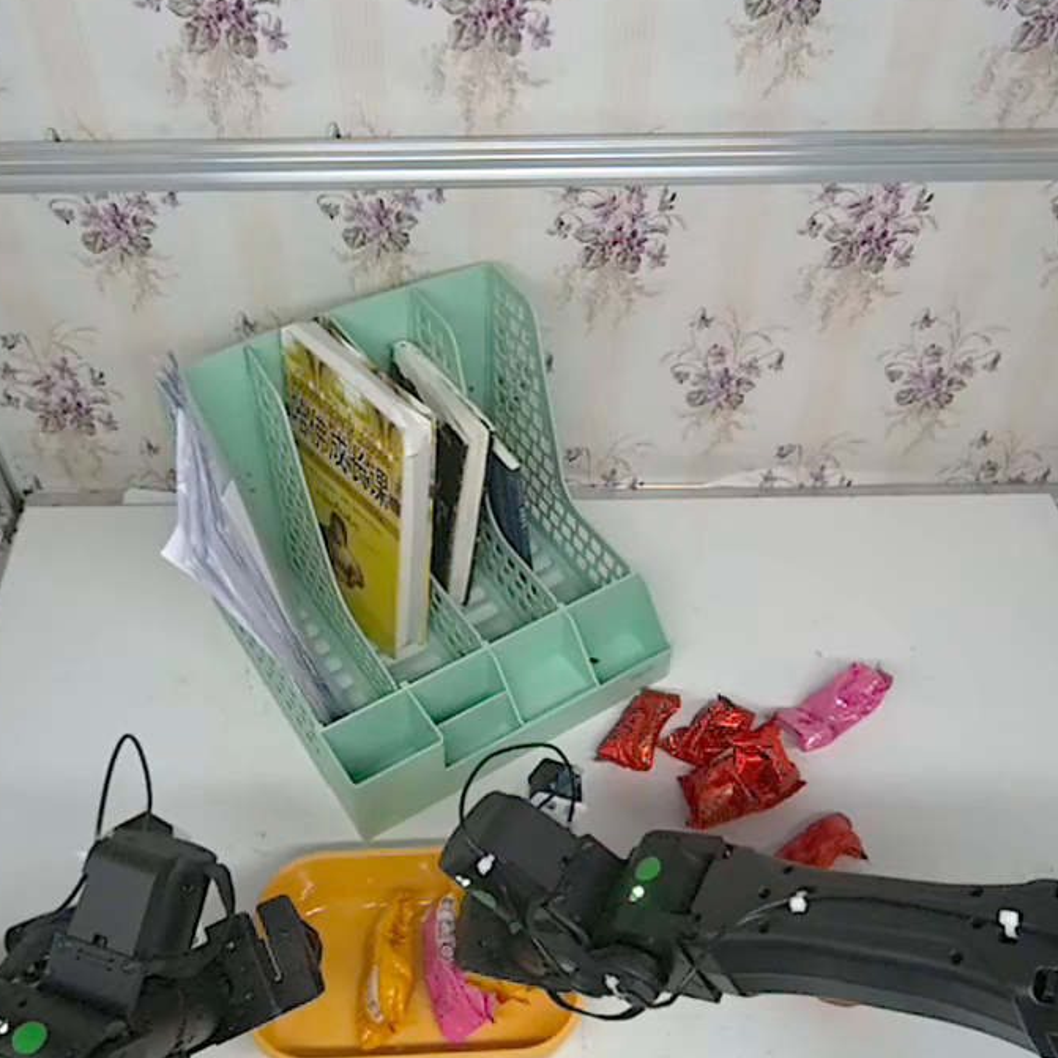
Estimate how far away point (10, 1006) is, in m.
0.537
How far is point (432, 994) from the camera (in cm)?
85.7
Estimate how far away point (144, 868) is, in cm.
58.5
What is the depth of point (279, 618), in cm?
89.8
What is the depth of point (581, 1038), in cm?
87.0
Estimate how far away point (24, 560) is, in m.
1.192
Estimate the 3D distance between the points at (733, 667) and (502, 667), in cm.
23.5
